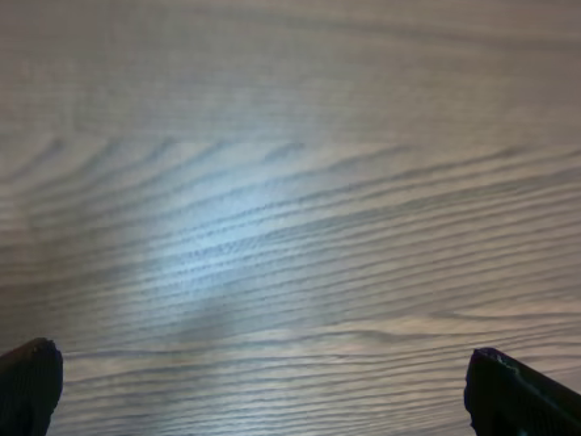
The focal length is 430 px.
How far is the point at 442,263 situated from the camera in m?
0.308

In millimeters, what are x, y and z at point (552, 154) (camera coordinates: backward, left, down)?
(-356, -212, -52)

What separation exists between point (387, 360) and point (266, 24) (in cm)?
23.7

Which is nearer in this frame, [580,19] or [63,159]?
[63,159]

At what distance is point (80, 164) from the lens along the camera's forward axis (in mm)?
234

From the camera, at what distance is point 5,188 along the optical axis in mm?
220

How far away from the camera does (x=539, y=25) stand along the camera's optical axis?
369mm

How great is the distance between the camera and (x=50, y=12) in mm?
238

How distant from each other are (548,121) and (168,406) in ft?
1.172

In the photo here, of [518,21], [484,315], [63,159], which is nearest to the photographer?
[63,159]

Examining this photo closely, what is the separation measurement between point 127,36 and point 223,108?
0.072 m

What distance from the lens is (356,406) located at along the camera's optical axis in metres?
0.274

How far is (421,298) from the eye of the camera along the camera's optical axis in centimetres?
29.9

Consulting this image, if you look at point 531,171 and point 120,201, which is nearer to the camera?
point 120,201

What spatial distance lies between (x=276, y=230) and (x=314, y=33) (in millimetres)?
141

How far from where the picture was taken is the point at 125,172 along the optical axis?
24.2 cm

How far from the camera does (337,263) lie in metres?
0.281

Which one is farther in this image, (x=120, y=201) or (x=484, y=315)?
(x=484, y=315)

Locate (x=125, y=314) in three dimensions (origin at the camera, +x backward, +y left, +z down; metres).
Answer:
(-0.234, 0.093, 0.054)

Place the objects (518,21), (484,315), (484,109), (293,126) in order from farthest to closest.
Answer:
(518,21), (484,109), (484,315), (293,126)

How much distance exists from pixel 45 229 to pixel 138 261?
53 millimetres

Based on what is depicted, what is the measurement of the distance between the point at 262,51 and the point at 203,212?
0.115 meters

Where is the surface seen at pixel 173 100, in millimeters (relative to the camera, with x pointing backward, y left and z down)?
(-257, 72, -72)
